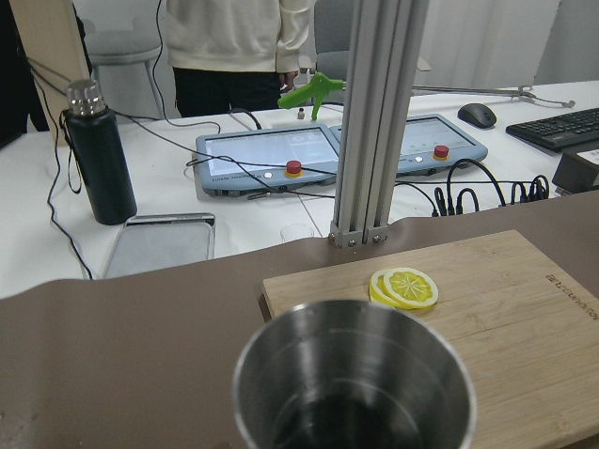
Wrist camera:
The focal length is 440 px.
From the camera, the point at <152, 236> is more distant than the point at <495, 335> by 254 mm.
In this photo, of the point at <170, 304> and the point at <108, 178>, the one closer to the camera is the point at <170, 304>.
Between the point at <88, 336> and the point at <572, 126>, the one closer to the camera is the point at <88, 336>.
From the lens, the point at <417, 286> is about 454 mm away.
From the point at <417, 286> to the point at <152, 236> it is 408 mm.
